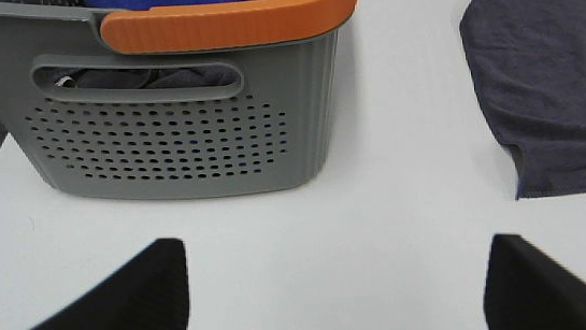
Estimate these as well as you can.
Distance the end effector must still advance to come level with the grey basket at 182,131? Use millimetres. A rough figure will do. 233 mm
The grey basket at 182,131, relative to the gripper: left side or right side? left
